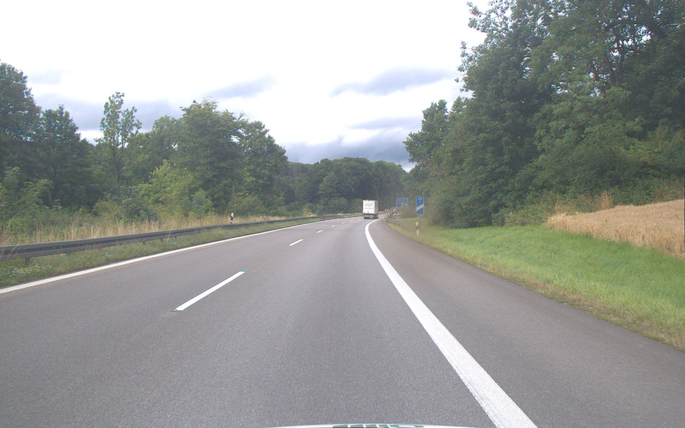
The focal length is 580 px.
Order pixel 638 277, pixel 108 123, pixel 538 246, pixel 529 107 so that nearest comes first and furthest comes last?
1. pixel 638 277
2. pixel 538 246
3. pixel 529 107
4. pixel 108 123

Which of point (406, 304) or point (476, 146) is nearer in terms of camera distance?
point (406, 304)

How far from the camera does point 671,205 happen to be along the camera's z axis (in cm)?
2264

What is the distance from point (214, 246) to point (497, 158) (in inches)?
773

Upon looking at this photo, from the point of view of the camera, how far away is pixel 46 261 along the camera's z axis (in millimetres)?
14290

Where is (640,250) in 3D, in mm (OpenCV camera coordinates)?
(7712, 994, 15185)

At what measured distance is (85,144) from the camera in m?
69.9

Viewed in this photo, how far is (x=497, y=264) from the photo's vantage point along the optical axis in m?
16.2

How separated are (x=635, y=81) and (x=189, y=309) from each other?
30.2 m

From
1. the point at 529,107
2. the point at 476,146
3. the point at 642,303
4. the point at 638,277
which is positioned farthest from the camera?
the point at 476,146

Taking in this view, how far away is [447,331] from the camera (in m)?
7.62

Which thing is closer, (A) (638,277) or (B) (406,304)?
(B) (406,304)

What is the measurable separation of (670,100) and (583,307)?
984 inches

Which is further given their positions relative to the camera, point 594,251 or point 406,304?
point 594,251

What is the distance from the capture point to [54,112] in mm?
68527

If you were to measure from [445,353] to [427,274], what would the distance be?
8.52m

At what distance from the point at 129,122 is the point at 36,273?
68030 mm

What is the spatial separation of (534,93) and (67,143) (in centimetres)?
5593

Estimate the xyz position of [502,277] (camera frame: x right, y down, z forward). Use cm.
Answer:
(377, 156, 1401)

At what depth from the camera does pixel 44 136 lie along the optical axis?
222ft

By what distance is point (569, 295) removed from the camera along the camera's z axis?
35.5 feet

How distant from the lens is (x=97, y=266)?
15656 mm

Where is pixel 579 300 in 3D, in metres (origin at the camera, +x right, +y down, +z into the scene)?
(4.06, 1.51, 10.10)
